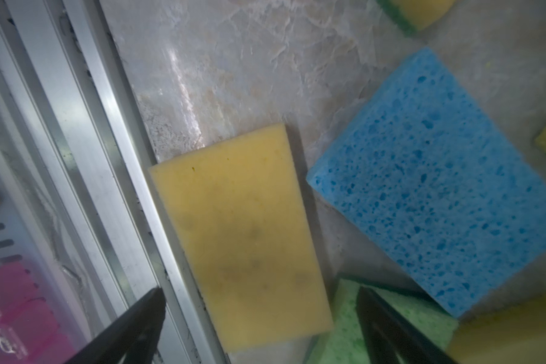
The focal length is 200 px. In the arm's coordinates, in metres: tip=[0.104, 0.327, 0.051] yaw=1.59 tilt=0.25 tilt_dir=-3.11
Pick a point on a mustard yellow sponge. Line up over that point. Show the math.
Mustard yellow sponge: pixel (240, 236)
Going straight down, the gripper lands at: (265, 266)
Gap right in the image ≈ -0.015 m
Gap up in the image ≈ 0.018 m
Image right, in the arm's axes = (cos(yaw), sin(yaw)) = (cos(1.59), sin(1.59)) = (-0.019, 1.000)
Image up, in the arm's axes = (-sin(yaw), cos(yaw)) = (-1.000, -0.019)
Move = gap right × image right + gap up × image up = -0.015 × (-0.019, 1.000) + 0.018 × (-1.000, -0.019) = (-0.018, -0.015) m
Goal = tip + move = (0.104, 0.327) + (-0.018, -0.015) = (0.086, 0.312) m
Distance to move = √((-0.018)² + (-0.015)²) = 0.023 m
Lined up before the move (within 0.02 m)? 0.023 ≥ 0.02, so no
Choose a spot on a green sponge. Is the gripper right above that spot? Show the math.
Green sponge: pixel (334, 338)
Going straight down, the gripper lands at: (265, 266)
Gap right in the image ≈ 0.044 m
Gap up in the image ≈ -0.048 m
Image right, in the arm's axes = (cos(yaw), sin(yaw)) = (cos(1.59), sin(1.59)) = (-0.019, 1.000)
Image up, in the arm's axes = (-sin(yaw), cos(yaw)) = (-1.000, -0.019)
Move = gap right × image right + gap up × image up = 0.044 × (-0.019, 1.000) + (-0.048) × (-1.000, -0.019) = (0.047, 0.045) m
Goal = tip + move = (0.104, 0.327) + (0.047, 0.045) = (0.151, 0.372) m
Distance to move = √(0.047² + 0.045²) = 0.065 m
Lined up (within 0.02 m)? 0.065 ≥ 0.02, so no
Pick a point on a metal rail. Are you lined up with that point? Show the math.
Metal rail: pixel (126, 177)
Going straight down, the gripper lands at: (265, 266)
Gap right in the image ≈ -0.086 m
Gap up in the image ≈ 0.046 m
Image right, in the arm's axes = (cos(yaw), sin(yaw)) = (cos(1.59), sin(1.59)) = (-0.019, 1.000)
Image up, in the arm's axes = (-sin(yaw), cos(yaw)) = (-1.000, -0.019)
Move = gap right × image right + gap up × image up = -0.086 × (-0.019, 1.000) + 0.046 × (-1.000, -0.019) = (-0.044, -0.087) m
Goal = tip + move = (0.104, 0.327) + (-0.044, -0.087) = (0.060, 0.240) m
Distance to move = √((-0.044)² + (-0.087)²) = 0.097 m
Lined up (within 0.02 m)? 0.097 ≥ 0.02, so no
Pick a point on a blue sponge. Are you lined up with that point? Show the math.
Blue sponge: pixel (427, 189)
Going straight down, the gripper lands at: (265, 266)
Gap right in the image ≈ 0.086 m
Gap up in the image ≈ 0.044 m
Image right, in the arm's axes = (cos(yaw), sin(yaw)) = (cos(1.59), sin(1.59)) = (-0.019, 1.000)
Image up, in the arm's axes = (-sin(yaw), cos(yaw)) = (-1.000, -0.019)
Move = gap right × image right + gap up × image up = 0.086 × (-0.019, 1.000) + 0.044 × (-1.000, -0.019) = (-0.046, 0.085) m
Goal = tip + move = (0.104, 0.327) + (-0.046, 0.085) = (0.058, 0.412) m
Distance to move = √((-0.046)² + 0.085²) = 0.097 m
Lined up (within 0.02 m)? 0.097 ≥ 0.02, so no
